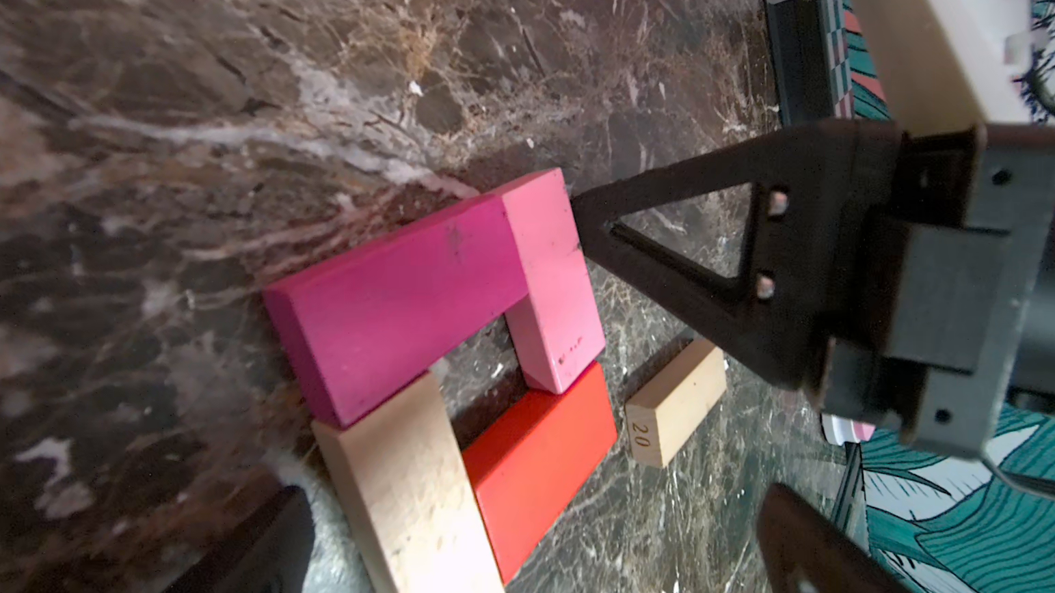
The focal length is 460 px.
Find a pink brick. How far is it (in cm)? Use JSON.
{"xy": [374, 313], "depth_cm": 9.7}
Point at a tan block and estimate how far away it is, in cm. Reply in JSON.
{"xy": [392, 458], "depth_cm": 9.9}
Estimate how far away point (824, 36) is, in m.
0.365
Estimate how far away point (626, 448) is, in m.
0.195
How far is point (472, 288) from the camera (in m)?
0.118
